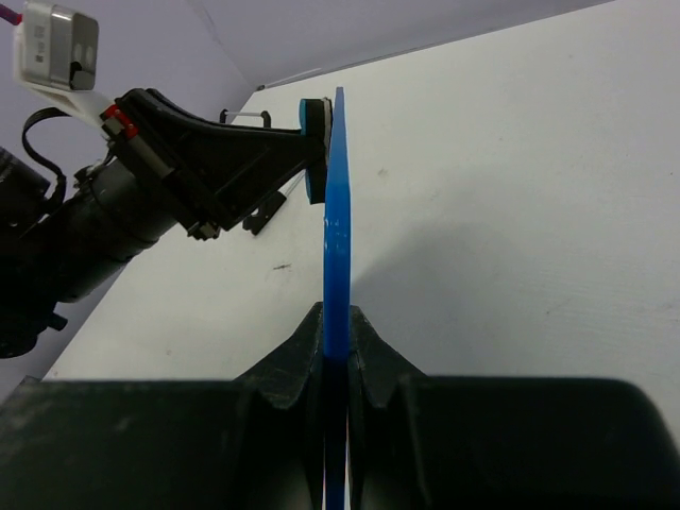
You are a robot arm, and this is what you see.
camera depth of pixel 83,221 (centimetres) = 26
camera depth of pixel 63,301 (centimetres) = 29
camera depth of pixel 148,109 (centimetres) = 24
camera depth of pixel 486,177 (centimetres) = 42
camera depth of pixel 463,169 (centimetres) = 45
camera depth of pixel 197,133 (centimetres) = 26
